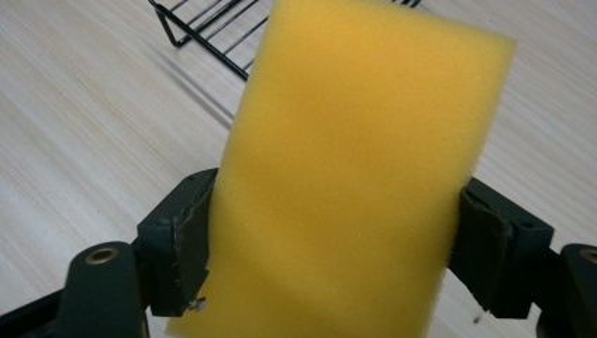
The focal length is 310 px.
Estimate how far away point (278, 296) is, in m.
0.08
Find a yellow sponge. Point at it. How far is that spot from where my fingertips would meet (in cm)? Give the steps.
Where the fingertips would meet: at (322, 186), depth: about 11.2 cm
Yellow sponge: at (372, 92), depth: about 7.8 cm
Ahead = object depth - fingertip depth = 7.8 - 11.2 = -3.4 cm
Right of the fingertips: about 1.0 cm
Down from the fingertips: about -2.6 cm
Distance = sqrt(ahead^2 + right^2 + down^2) = sqrt((-3.4)^2 + 1.0^2 + (-2.6)^2) = 4.4 cm
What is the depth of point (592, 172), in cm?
23.5
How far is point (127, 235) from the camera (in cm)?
19.3
